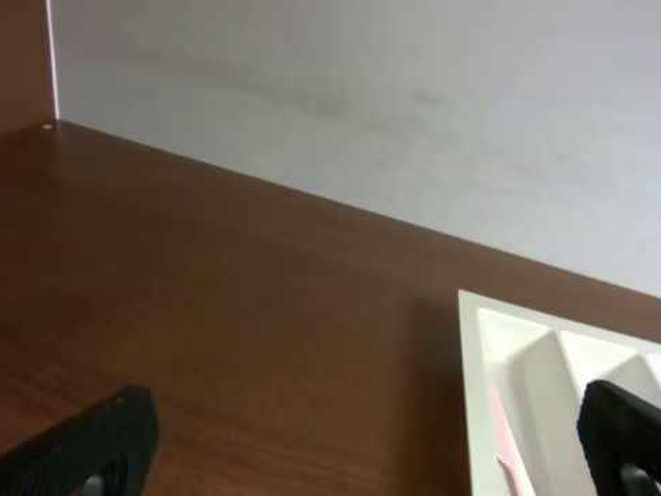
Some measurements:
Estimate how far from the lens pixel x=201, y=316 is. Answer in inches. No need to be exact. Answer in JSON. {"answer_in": 15}
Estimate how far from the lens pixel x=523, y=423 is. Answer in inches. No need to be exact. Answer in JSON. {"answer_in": 14}
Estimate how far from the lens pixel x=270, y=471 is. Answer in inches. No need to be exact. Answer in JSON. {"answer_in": 11}
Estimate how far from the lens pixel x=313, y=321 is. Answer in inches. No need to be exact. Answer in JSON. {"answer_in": 16}
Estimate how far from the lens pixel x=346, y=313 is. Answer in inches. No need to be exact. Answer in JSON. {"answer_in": 17}
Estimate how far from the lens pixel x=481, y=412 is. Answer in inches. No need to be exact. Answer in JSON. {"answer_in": 12}
